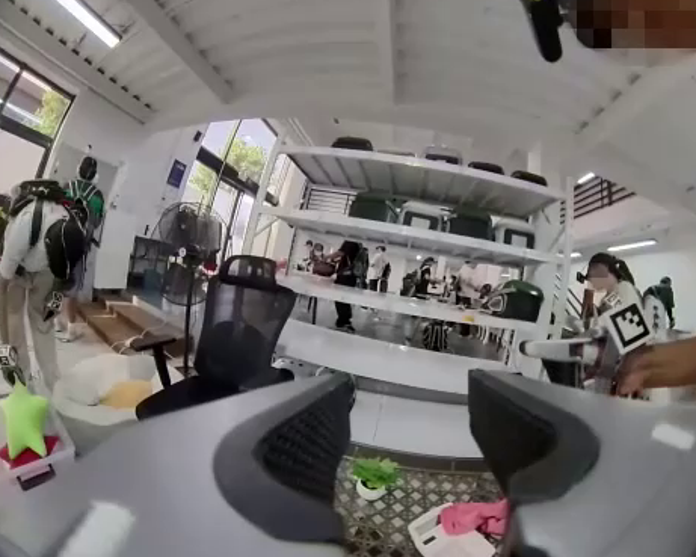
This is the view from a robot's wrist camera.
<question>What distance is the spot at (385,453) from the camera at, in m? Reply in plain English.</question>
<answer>About 0.58 m from the camera.</answer>
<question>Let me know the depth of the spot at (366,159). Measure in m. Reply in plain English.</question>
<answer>1.26 m, roughly.</answer>
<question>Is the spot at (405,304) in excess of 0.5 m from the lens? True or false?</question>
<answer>true</answer>
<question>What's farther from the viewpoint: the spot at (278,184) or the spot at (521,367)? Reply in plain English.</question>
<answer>Looks like the spot at (278,184).</answer>
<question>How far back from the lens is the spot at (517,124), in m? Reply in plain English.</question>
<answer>About 1.42 m from the camera.</answer>
